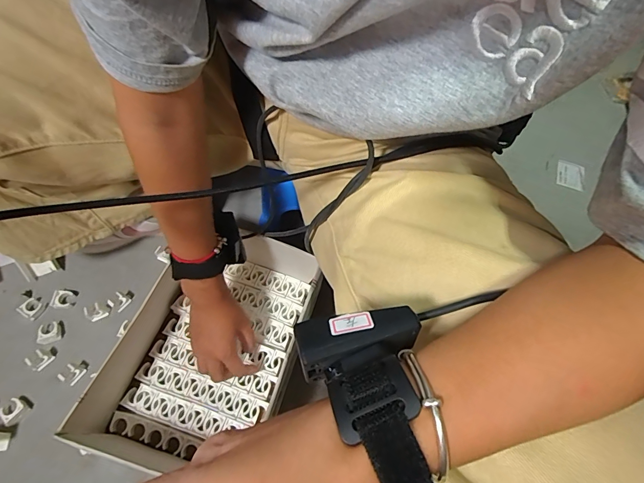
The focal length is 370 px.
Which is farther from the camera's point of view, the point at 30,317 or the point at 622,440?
the point at 30,317

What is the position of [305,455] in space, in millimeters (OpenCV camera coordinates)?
(-6, 86, 148)

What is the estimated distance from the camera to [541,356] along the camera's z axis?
6.05 inches

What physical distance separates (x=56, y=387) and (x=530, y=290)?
627 mm

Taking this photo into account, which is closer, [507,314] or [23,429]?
[507,314]

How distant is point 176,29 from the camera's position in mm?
225

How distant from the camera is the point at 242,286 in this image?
576 millimetres

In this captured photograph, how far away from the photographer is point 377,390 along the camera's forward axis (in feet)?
0.511

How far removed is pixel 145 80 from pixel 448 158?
242 mm

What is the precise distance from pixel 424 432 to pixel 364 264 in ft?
0.594

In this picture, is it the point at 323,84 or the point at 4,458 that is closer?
the point at 323,84

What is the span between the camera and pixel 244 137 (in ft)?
1.328

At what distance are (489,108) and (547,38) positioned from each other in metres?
0.041

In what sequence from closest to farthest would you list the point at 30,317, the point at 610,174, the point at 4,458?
the point at 610,174 < the point at 4,458 < the point at 30,317

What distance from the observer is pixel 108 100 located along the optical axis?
0.340 meters

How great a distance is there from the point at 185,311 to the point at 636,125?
0.548 m

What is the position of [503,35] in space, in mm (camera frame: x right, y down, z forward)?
(93, -106, 187)

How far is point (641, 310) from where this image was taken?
0.154 metres

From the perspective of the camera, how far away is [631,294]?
15.9 cm

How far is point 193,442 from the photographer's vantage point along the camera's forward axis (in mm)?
489

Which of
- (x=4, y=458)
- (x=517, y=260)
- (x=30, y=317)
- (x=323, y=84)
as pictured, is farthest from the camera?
(x=30, y=317)

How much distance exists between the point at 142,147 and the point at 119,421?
0.395 meters

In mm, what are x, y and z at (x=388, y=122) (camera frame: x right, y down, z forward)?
(44, -78, 241)
